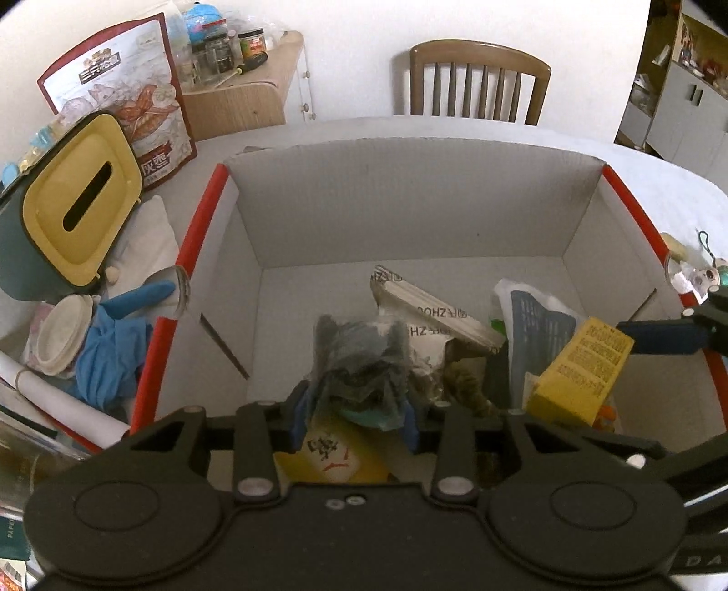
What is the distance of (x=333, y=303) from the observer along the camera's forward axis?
0.830ft

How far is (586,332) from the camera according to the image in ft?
0.443

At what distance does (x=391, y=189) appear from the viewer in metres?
0.220

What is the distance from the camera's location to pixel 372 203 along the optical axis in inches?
8.98

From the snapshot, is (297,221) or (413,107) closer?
(297,221)

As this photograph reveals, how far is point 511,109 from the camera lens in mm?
878

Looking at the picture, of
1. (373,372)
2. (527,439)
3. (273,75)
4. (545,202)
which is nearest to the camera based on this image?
(527,439)

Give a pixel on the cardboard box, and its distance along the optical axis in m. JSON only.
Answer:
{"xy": [410, 204], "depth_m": 0.230}

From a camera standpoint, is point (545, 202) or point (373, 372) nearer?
point (373, 372)

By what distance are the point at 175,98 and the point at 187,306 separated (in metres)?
0.349

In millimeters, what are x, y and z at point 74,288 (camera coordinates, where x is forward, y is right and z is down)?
(232, -261, -20)

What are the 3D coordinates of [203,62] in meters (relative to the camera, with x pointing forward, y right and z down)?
(0.560, -0.352, -0.566)

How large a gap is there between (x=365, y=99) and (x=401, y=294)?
1007 mm

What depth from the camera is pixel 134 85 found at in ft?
0.869

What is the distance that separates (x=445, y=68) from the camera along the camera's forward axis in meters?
0.788

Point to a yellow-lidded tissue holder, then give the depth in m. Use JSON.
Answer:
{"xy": [78, 200], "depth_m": 0.227}

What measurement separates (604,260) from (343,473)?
0.231 m

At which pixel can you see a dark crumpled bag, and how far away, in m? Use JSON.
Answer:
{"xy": [360, 359], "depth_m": 0.159}

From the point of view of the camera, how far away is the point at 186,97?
0.381 meters

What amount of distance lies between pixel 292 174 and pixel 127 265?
0.213 metres

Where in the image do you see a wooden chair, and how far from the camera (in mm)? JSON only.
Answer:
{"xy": [481, 54], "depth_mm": 721}
